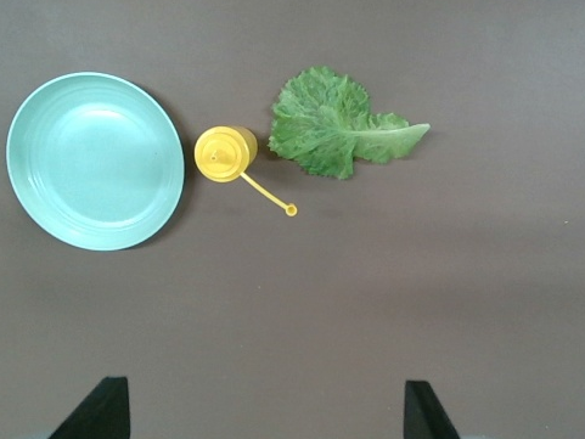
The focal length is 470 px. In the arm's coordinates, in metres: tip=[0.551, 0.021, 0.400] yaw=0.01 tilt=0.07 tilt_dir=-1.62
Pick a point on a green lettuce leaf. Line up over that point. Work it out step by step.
Green lettuce leaf: pixel (325, 125)
Going straight down, the gripper lands at: (291, 207)
Gap right in the picture ≈ 0.040 m
Gap up in the picture ≈ 0.096 m
Picture right, in the arm's axes = (cos(yaw), sin(yaw)) = (cos(0.01), sin(0.01)) = (1.000, 0.010)
Picture up, in the arm's axes = (-sin(yaw), cos(yaw)) = (-0.010, 1.000)
Move = gap right * picture right + gap up * picture up = 0.040 * (1.000, 0.010) + 0.096 * (-0.010, 1.000) = (0.039, 0.096) m
Target = tip + move = (0.551, 0.021) + (0.039, 0.096) = (0.590, 0.117) m
Distance to move = sqrt(0.039^2 + 0.096^2) = 0.104 m
Already lined up (within 0.02 m)? 0.104 >= 0.02, so no
